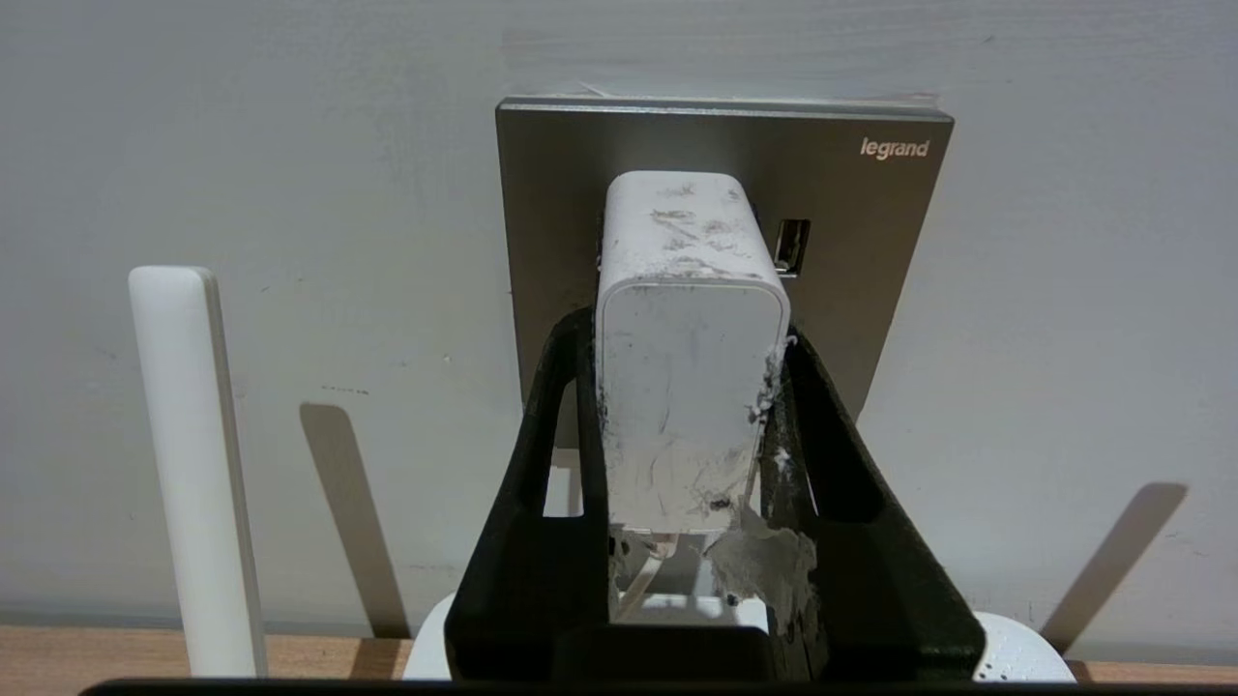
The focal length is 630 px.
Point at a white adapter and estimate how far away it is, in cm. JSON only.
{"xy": [690, 386], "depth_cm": 10.3}
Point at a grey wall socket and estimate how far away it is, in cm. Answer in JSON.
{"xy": [870, 242], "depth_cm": 13.4}
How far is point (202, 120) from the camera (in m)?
0.136
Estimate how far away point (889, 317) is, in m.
0.145
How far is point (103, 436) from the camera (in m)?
0.188
